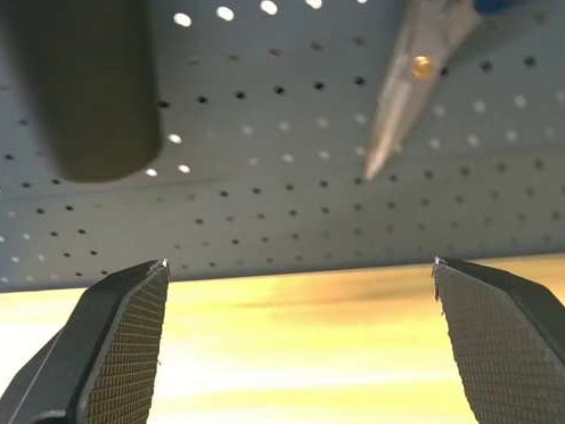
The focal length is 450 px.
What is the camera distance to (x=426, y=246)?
34.0 cm

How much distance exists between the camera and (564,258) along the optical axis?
1.108ft

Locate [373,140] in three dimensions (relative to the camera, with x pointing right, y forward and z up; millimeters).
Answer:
(56, 283, 44)

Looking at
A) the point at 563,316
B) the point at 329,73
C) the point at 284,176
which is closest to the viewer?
the point at 563,316

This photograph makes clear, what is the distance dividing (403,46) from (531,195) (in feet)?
0.483

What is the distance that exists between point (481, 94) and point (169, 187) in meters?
0.205

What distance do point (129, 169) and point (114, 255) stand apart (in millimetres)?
171

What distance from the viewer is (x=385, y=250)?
34.4 cm

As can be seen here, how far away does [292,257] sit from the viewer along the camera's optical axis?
1.158 feet

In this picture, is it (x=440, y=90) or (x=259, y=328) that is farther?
(x=259, y=328)

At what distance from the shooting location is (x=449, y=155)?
28.8cm

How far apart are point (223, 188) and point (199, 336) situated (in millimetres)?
111

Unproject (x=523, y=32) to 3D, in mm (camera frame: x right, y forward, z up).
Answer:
(124, 239, 93)

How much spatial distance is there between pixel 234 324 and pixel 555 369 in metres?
0.285

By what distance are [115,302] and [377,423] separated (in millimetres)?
236

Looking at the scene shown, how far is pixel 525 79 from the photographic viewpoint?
25.5 centimetres

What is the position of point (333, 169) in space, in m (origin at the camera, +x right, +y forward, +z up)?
(0.033, 0.298, 0.028)

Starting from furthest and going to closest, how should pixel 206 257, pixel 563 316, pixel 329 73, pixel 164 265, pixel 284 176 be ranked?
pixel 206 257, pixel 284 176, pixel 329 73, pixel 164 265, pixel 563 316

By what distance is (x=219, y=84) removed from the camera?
0.261 metres

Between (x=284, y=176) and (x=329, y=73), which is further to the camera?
(x=284, y=176)

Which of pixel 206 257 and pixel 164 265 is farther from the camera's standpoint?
pixel 206 257

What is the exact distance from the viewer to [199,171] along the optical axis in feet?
0.996

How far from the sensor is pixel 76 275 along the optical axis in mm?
379
